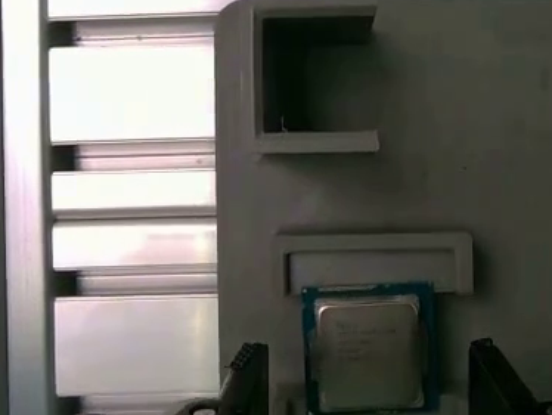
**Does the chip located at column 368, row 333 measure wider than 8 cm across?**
No

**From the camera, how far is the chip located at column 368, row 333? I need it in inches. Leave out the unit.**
6.5

